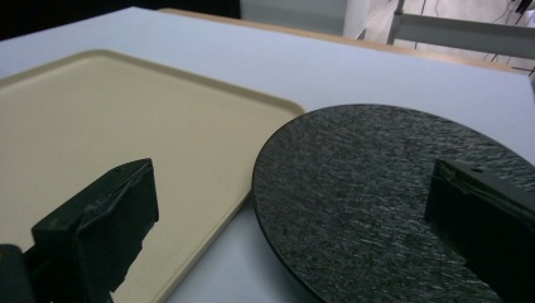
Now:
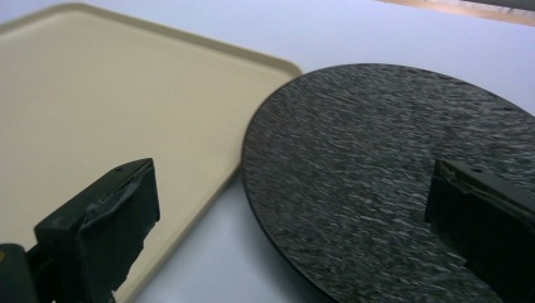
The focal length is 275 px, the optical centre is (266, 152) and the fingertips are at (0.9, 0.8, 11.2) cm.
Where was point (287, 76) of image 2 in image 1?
[290, 115]
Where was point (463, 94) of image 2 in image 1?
[449, 130]
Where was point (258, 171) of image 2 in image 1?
[266, 197]
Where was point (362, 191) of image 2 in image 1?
[362, 217]
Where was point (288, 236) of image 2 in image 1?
[295, 256]
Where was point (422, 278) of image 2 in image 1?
[418, 295]
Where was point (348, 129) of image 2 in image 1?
[348, 162]
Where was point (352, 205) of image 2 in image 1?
[353, 229]
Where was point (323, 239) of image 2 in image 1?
[327, 259]
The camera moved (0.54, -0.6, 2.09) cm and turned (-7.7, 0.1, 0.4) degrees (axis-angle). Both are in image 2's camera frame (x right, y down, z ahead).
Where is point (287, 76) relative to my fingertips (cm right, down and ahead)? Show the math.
In image 1: (290, 115)
Lens distortion: small
Corrected for the turn = (290, 115) rotated by (7.7, -0.1, -0.4) degrees = (290, 76)
Parallax in x = 290 − 287 = 3 px, too small to triangulate
Depth ≈ 26.1 cm
Right of the camera = (x − centre x) × depth / focal length = (287 − 266) × 26.1 / 275 = 2.0 cm
Down from the camera = (y − centre y) × depth / focal length = (76 − 152) × 26.1 / 275 = -7.2 cm
From the fingertips = (right, down, depth) − fingertips = (2.0, -7.2, 26.1) − (0.9, 0.8, 11.2) = (1.1, -8.0, 14.9) cm
If I closed now, would that point be between the fingertips? no
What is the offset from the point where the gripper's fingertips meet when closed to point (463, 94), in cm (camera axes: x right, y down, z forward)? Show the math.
In image 1: (449, 130)
Lens distortion: small
Corrected for the turn = (449, 130) rotated by (7.7, -0.1, -0.4) degrees = (452, 91)
Parallax in x = 452 − 463 = -11 px
Pixels from centre = 452 − 266 = 186 px
Depth = (focal length × move right − pixels from centre × move ahead) / parallax = (275 × 0.54 − 186 × 2.09) / (-11) = (148.5 − 388.74) / (-11) = -240.24 / (-11) = 21.8 cm
Right of the camera ≈ 15.8 cm
Down from the camera ≈ -4.7 cm
From the fingertips = (right, down, depth) − fingertips = (15.8, -4.7, 21.8) − (0.9, 0.8, 11.2) = (14.9, -5.5, 10.6) cm
If I closed now, would that point be between the fingertips? no
